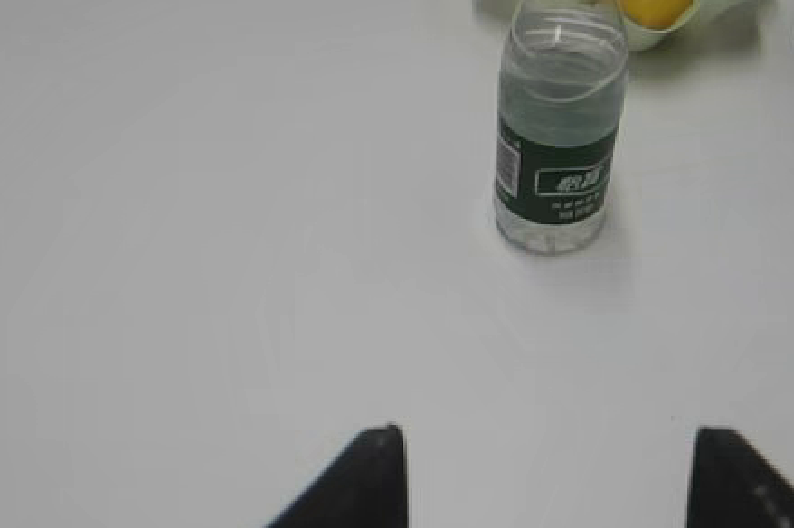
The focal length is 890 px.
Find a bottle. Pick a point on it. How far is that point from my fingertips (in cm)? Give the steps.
Where the fingertips would meet: pixel (546, 515), depth ≈ 12.0 cm
Bottle: pixel (565, 55), depth ≈ 37.7 cm
Forward = object depth - fingertip depth = 37.7 - 12.0 = 25.7 cm
Right of the fingertips ≈ 1.4 cm
Down from the fingertips ≈ -11.9 cm
Total distance = sqrt(forward^2 + right^2 + down^2) = sqrt(25.7^2 + 1.4^2 + (-11.9)^2) = 28.4 cm
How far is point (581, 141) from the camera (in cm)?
40.3
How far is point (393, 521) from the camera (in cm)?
10.9
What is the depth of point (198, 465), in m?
0.37
